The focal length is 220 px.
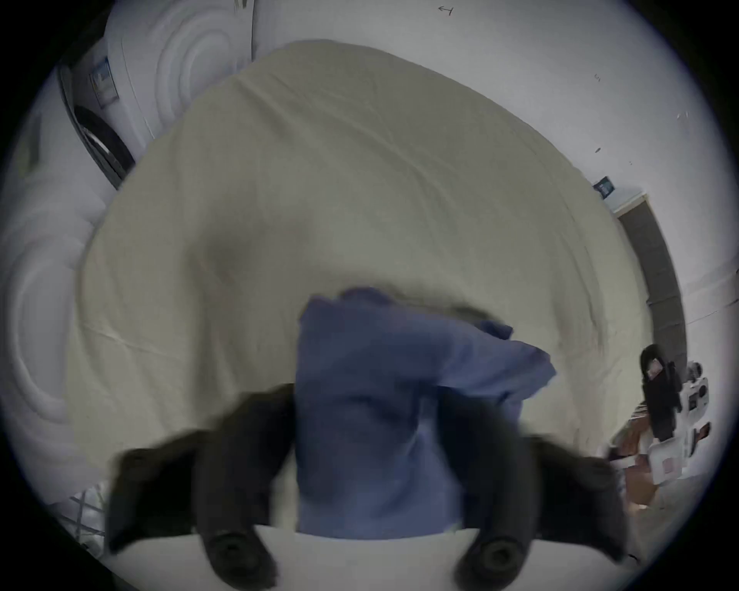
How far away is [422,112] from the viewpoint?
0.941ft

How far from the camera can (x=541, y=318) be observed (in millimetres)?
226

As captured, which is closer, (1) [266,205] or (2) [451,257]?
(1) [266,205]

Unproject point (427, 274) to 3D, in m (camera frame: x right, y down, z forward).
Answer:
(0.053, -0.020, 0.195)

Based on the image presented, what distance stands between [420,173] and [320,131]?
133mm

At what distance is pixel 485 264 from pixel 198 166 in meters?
0.34

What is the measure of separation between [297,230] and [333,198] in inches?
1.88

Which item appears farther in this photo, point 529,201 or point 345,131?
point 529,201

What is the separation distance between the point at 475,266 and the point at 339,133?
0.742ft

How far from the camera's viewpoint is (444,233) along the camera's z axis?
213 millimetres

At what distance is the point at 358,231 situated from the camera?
0.616ft

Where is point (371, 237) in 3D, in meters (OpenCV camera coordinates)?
(0.001, -0.052, 0.189)

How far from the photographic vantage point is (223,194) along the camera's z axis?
163mm

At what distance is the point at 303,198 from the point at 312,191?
0.01 m

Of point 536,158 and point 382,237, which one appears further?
point 536,158

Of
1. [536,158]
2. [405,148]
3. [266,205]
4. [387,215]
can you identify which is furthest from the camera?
[536,158]

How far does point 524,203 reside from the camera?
284 millimetres

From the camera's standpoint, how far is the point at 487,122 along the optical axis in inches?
14.54

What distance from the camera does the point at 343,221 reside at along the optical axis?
0.19 metres

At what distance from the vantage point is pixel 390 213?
202mm

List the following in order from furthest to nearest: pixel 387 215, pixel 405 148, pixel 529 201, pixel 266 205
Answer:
1. pixel 529 201
2. pixel 405 148
3. pixel 387 215
4. pixel 266 205

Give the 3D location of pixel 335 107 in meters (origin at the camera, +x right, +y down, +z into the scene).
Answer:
(-0.050, -0.271, 0.234)

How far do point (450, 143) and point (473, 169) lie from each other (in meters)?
0.06
